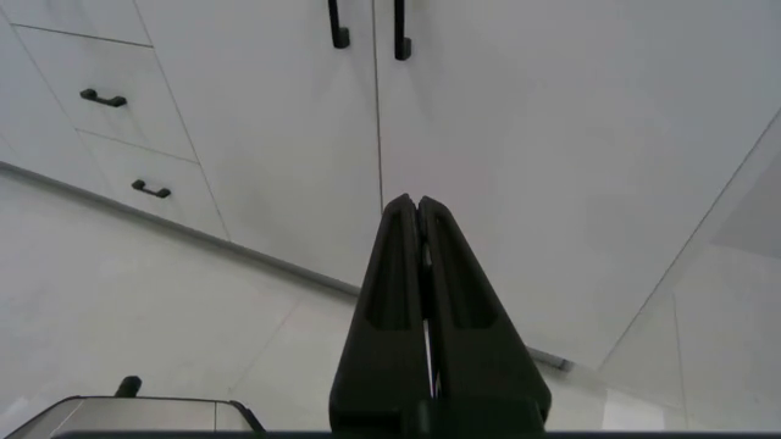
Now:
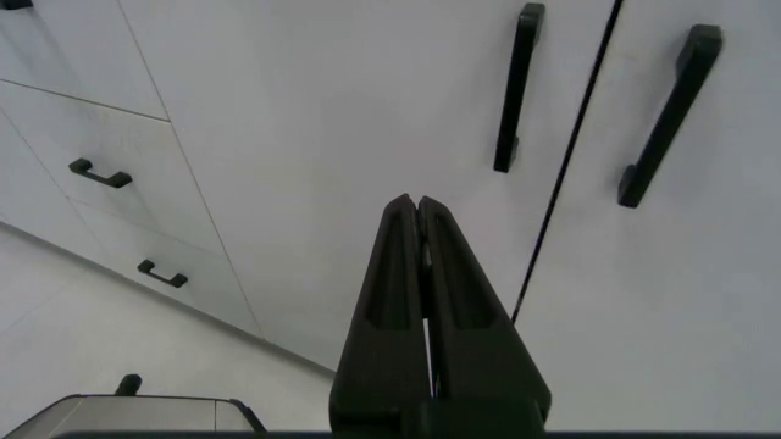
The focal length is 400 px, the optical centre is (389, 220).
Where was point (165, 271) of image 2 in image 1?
[152, 185]
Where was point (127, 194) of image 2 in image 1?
[123, 114]
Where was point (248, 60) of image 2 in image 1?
out of view
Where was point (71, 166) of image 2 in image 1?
[81, 93]
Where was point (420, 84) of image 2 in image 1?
out of view
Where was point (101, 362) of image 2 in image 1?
[102, 270]
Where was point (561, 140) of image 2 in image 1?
[366, 27]
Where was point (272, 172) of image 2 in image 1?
[219, 77]
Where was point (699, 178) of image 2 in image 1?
[435, 42]
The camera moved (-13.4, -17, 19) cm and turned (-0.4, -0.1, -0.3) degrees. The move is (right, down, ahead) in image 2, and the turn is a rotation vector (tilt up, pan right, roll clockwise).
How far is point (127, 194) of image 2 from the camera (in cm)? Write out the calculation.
Same point in image 1: (123, 114)
Lens distortion: small
Without the rotation = (123, 114) rotated by (0.4, 0.1, 0.3) degrees = (124, 110)
Disparity in y = 110 - 194 = -84 px
Pixels from centre = 110 - 220 = -110 px
Depth = (focal length · move down - pixels from centre · move ahead) / disparity = (400 · (-17) - (-110) · 19) / (-84) = (-6800 - (-2090)) / (-84) = -4710 / (-84) = 56.1 cm
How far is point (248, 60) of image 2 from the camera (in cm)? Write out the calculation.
Same point in image 1: out of view, so can't triangulate
Depth by eye ≈ 31.3 cm
